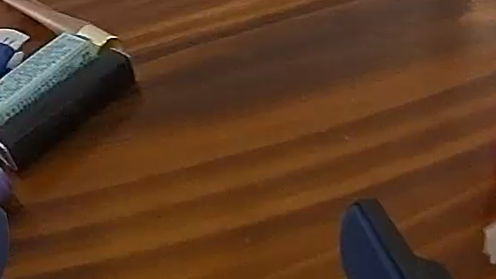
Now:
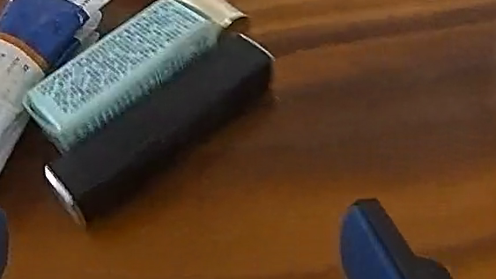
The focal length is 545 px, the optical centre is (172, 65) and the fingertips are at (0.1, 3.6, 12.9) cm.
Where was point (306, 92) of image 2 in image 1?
[161, 79]
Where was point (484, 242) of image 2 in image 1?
[282, 144]
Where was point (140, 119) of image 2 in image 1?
[48, 100]
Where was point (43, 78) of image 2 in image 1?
out of view
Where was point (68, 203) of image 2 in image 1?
[4, 153]
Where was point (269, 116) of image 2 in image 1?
[138, 97]
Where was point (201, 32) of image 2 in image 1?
[85, 49]
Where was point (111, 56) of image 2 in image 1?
[28, 69]
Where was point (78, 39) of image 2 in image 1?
[10, 63]
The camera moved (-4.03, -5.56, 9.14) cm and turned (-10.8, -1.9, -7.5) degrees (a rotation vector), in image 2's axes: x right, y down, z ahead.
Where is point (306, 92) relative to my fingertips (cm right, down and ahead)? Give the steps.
In image 1: (161, 79)
Lens distortion: small
Without the rotation = (161, 79) rotated by (10.8, 1.9, 7.5) degrees = (184, -25)
Shift in x = 184 - 306 = -122 px
Pixels from centre = 184 - 172 = 12 px
Depth = (focal length * move right - pixels from centre * move ahead) / shift = (545 * (-4.03) - 12 * 9.14) / (-122) = (-2196.35 - 109.68) / (-122) = -2306.03 / (-122) = 18.9 cm
Right of the camera = (x - centre x) * depth / focal length = (306 - 172) * 18.9 / 545 = 4.6 cm
Down from the camera = (y - centre y) * depth / focal length = (92 - 65) * 18.9 / 545 = 0.9 cm
Offset = (right, down, depth) - fingertips = (4.6, 0.9, 18.9) - (0.1, 3.6, 12.9) = (4.5, -2.7, 6.0) cm
Between the fingers? no
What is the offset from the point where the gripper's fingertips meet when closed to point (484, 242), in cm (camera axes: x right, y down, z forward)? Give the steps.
In image 1: (282, 144)
Lens distortion: too large to triangulate
Depth by eye ≈ 13.8 cm
Right of the camera ≈ 9.4 cm
Down from the camera ≈ 5.3 cm
Offset = (right, down, depth) - fingertips = (9.4, 5.3, 13.8) - (0.1, 3.6, 12.9) = (9.3, 1.7, 0.9) cm
Between the fingers? no
